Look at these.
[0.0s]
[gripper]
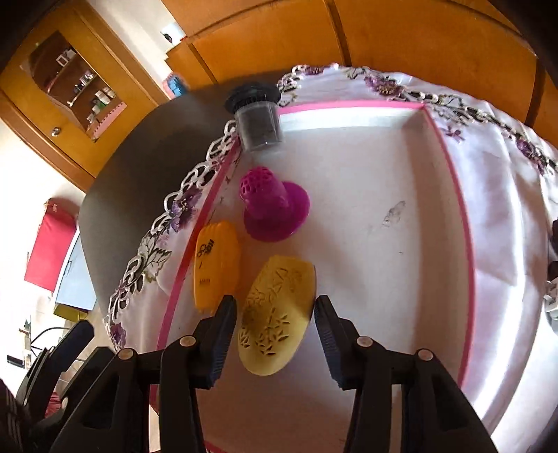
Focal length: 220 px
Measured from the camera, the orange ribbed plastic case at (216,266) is 137 mm away.
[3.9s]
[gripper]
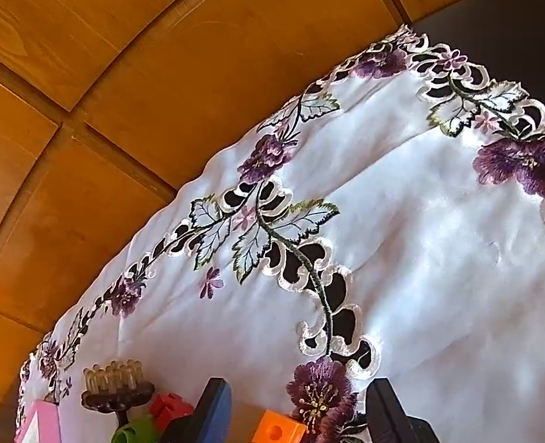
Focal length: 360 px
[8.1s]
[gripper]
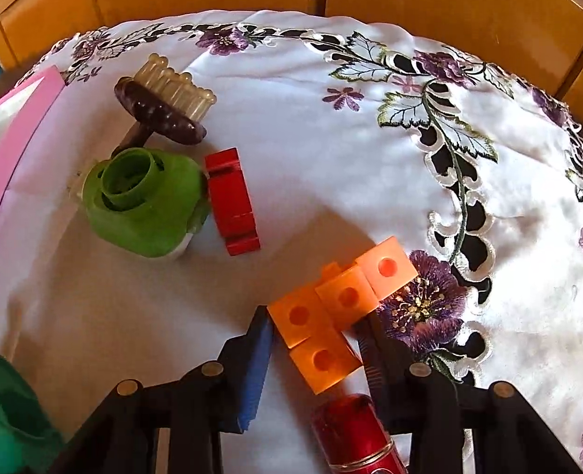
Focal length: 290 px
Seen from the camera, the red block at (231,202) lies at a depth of 116 mm.
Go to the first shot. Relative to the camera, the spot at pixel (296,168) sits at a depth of 188 mm.
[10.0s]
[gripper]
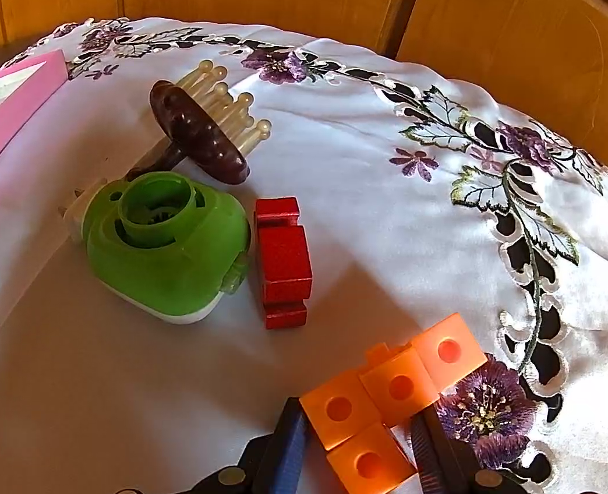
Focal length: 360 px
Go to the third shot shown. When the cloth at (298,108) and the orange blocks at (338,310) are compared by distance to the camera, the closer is the orange blocks.
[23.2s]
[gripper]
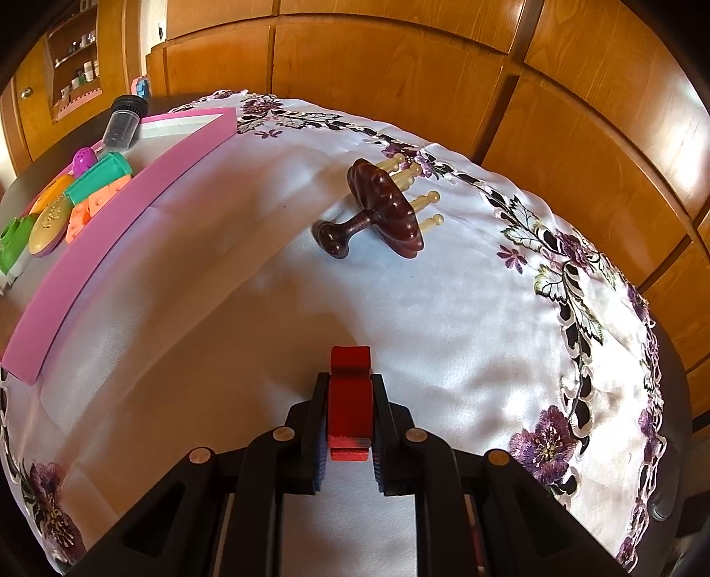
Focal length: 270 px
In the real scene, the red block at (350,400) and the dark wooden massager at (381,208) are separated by 92 mm, point to point.
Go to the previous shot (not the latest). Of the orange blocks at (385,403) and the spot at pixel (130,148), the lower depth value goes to the orange blocks at (385,403).
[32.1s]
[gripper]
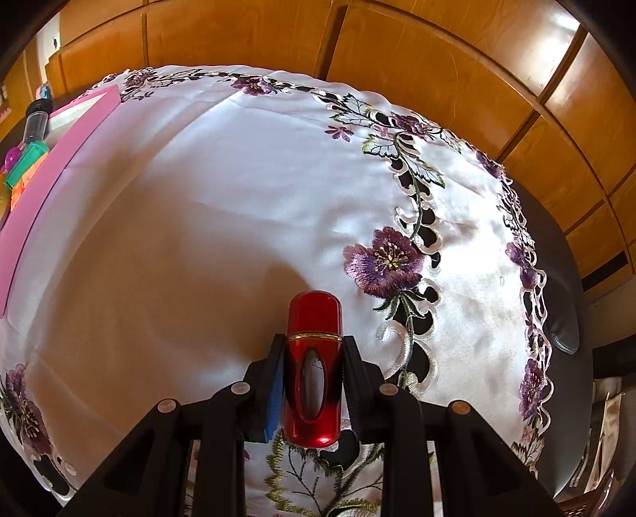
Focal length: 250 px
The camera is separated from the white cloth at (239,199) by 154 mm.
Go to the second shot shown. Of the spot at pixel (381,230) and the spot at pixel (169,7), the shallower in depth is the spot at pixel (381,230).
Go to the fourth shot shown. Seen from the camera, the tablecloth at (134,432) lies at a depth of 102 mm.
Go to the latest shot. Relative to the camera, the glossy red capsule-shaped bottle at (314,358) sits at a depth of 99 mm.
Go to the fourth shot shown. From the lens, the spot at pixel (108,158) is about 179 mm away.
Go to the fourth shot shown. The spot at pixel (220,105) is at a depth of 144 mm.
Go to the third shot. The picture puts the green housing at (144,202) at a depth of 109 mm.
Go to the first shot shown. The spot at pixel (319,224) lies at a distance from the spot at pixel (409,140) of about 125 mm.
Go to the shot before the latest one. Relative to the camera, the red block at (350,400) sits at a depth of 97 mm.
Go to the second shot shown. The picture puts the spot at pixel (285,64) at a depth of 410 mm.
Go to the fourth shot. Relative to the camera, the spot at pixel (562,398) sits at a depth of 122 mm.
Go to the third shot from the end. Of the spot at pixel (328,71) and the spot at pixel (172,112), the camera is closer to the spot at pixel (172,112).
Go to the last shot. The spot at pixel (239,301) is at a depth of 125 mm.
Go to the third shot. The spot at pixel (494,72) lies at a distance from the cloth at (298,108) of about 242 mm.
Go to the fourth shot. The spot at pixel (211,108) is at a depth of 141 mm.
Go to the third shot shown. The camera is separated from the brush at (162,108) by 122 mm.
